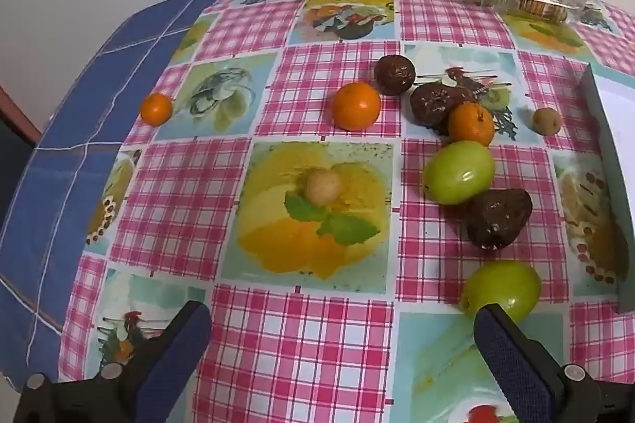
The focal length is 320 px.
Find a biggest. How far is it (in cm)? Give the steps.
Position in the image: (357, 106)
Edge pixels: (328, 106), (381, 106)
Span in the image = 381 − 328 = 53 px
Real span ≈ 3.9 cm
Distance = focal length × real span / span in the image = 320 × 3.9 / 53 = 23.5 cm
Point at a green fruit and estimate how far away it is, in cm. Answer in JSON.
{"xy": [502, 287], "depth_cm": 14.9}
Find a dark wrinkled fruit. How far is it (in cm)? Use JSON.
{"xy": [498, 218], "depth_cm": 16.8}
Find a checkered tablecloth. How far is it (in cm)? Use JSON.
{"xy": [294, 364], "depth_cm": 17.4}
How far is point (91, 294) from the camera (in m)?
0.212
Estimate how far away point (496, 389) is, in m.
0.150
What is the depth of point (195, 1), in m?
0.428
